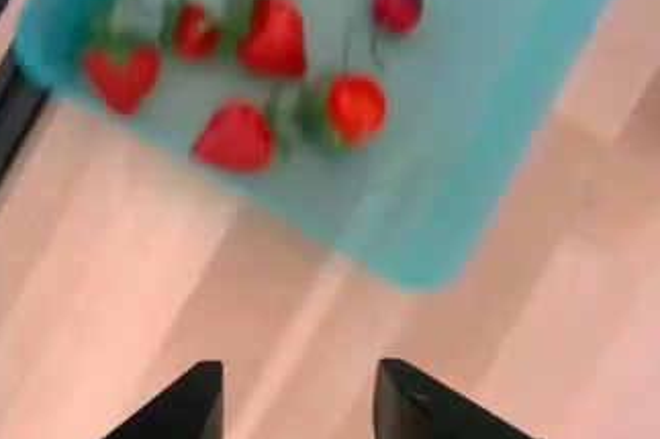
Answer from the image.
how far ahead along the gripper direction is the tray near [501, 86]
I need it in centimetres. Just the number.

22.8

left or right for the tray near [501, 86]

right

